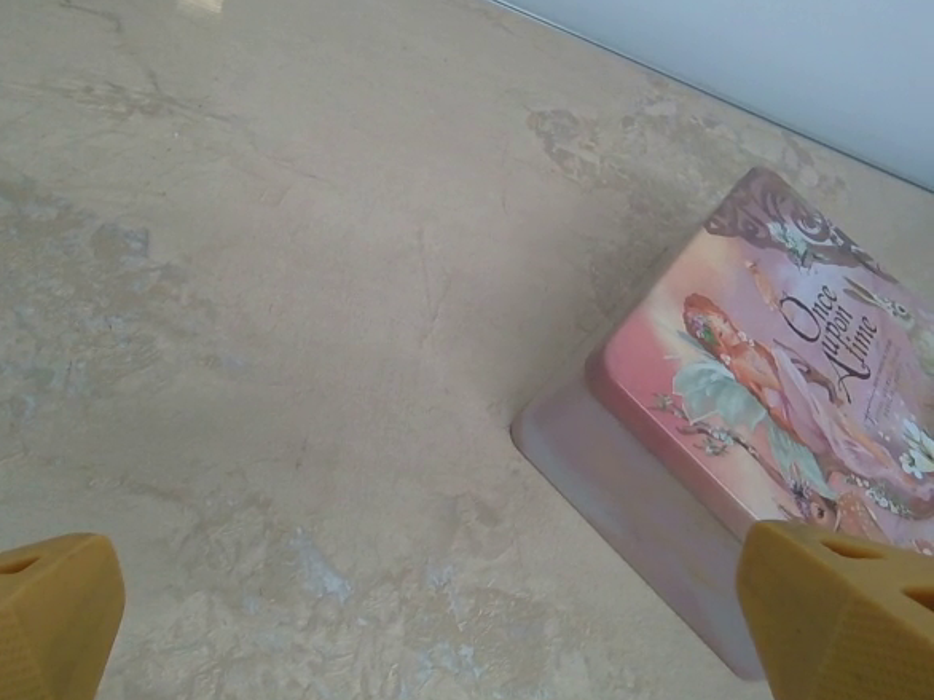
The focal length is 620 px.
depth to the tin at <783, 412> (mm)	282
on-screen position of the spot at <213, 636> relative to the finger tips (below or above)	below
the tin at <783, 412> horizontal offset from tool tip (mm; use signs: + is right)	+165
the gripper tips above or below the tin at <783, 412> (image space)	below
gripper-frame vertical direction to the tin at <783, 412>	down
